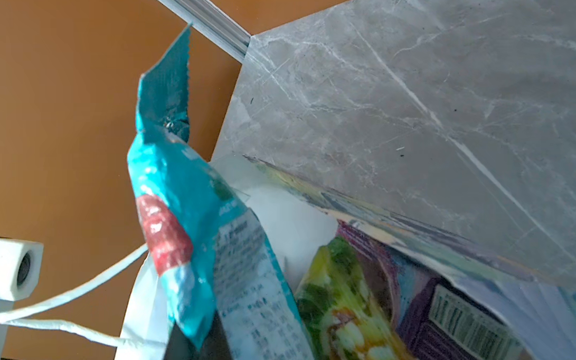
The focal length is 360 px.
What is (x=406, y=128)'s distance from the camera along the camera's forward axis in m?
0.45

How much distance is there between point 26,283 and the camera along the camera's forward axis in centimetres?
20.0

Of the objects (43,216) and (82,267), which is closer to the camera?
(43,216)

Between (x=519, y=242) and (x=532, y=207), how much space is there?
0.03 meters

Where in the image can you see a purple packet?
(470,336)

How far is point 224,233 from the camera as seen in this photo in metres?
0.09

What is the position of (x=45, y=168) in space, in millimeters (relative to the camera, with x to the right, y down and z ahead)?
(-378, -12, 489)

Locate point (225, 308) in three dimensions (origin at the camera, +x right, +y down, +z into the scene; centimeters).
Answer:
(-1.6, 2.8, 8.9)

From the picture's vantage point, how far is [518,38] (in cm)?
40.6

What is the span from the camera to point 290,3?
611 mm

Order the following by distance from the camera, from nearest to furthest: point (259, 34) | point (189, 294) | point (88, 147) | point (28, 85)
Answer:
point (189, 294), point (28, 85), point (88, 147), point (259, 34)

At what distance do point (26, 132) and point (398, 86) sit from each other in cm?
52.7

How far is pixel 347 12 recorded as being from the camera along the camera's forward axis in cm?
57.1

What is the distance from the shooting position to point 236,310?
0.09m

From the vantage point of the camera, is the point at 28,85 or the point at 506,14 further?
the point at 28,85

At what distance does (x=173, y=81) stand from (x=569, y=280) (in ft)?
1.11

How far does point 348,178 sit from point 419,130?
93 mm

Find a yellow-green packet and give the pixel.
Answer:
[348, 336]

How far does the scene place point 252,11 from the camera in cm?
65.2
